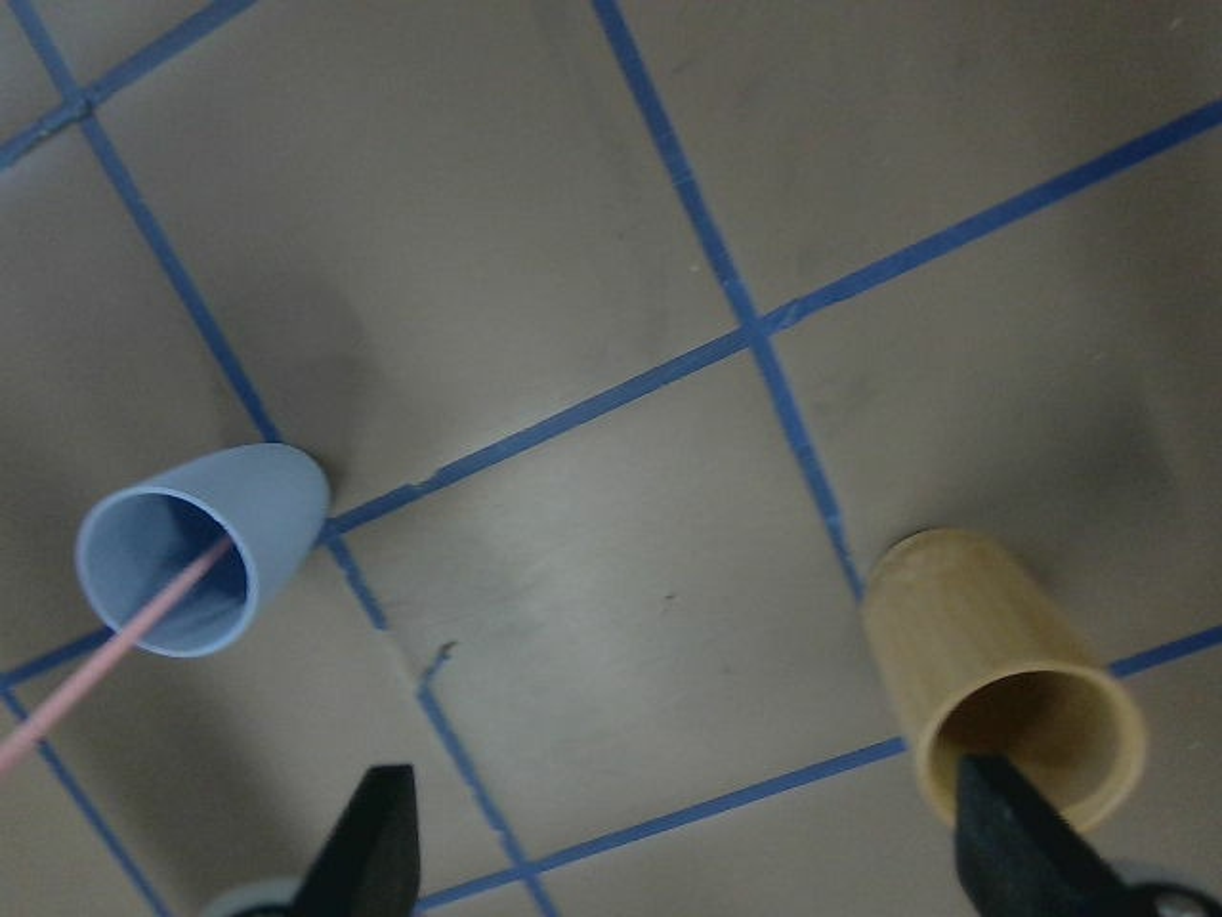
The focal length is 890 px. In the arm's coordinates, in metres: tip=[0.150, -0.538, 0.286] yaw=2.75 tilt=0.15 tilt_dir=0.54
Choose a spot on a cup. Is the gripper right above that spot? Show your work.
Cup: at (986, 669)
Going straight down, the gripper lands at: (691, 440)
Error right in the picture ≈ 0.116 m
Error up in the picture ≈ -0.070 m
Picture right, in the arm's axes = (cos(yaw), sin(yaw)) = (cos(2.75), sin(2.75)) = (-0.924, 0.382)
Picture up, in the arm's axes = (-sin(yaw), cos(yaw)) = (-0.382, -0.924)
Move = error right × picture right + error up × picture up = 0.116 × (-0.924, 0.382) + (-0.070) × (-0.382, -0.924) = (-0.080, 0.109) m
Goal = tip + move = (0.150, -0.538) + (-0.080, 0.109) = (0.070, -0.429) m
Length of the move = √((-0.080)² + 0.109²) = 0.135 m
Lined up (within 0.02 m)? 0.135 ≥ 0.02, so no
